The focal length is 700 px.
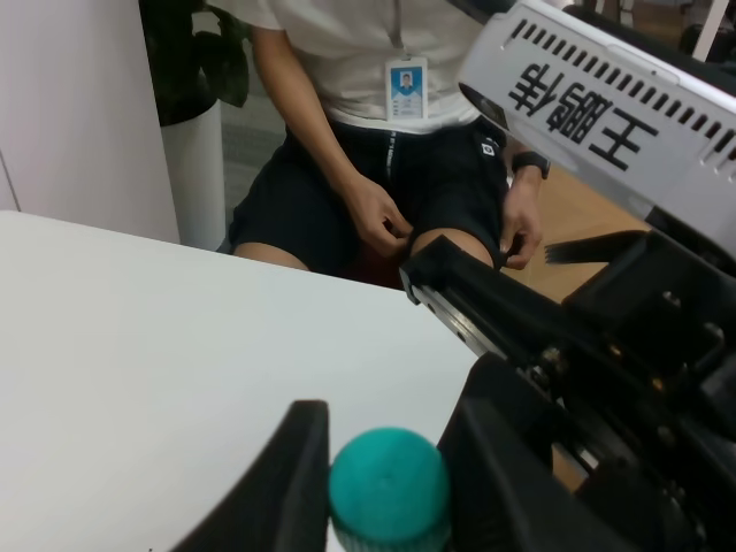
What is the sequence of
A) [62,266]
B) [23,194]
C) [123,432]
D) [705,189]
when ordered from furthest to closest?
[23,194]
[62,266]
[123,432]
[705,189]

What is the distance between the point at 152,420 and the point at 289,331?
114 mm

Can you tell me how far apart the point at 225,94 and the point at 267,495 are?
1.377 meters

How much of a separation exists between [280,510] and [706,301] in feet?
0.383

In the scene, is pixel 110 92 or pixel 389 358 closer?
pixel 389 358

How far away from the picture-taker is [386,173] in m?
0.927

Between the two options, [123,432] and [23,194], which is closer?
[123,432]

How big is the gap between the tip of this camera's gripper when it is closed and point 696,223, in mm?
76

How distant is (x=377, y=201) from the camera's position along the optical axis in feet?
2.747

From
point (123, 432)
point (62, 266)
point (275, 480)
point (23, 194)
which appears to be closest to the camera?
point (275, 480)

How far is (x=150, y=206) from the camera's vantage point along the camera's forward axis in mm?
1069

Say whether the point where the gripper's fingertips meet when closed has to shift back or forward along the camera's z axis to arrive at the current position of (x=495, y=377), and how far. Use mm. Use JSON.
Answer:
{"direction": "forward", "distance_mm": 55}

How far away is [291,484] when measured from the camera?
92mm

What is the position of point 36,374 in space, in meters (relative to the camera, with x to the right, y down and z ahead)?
(-0.224, 0.061, 0.463)

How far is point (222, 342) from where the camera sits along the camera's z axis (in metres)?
0.496

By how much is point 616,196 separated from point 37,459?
1.250 feet

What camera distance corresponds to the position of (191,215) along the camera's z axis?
1414mm

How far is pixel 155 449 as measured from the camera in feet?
1.385

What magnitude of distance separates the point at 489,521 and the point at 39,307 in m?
0.492

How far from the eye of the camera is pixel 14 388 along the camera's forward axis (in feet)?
1.484

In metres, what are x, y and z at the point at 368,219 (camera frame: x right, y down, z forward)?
(-0.010, -0.074, 0.834)

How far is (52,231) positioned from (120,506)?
28.3cm

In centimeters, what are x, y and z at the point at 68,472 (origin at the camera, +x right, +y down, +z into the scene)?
(-17.8, 11.0, 40.6)

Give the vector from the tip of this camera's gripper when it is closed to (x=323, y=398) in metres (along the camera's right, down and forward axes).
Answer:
(-0.038, 0.048, 0.338)

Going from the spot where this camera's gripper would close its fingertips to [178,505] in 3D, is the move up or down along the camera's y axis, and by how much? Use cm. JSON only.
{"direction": "down", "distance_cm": 9.6}

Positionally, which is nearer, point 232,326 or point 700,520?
point 700,520

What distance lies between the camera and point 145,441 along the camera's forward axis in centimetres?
42.6
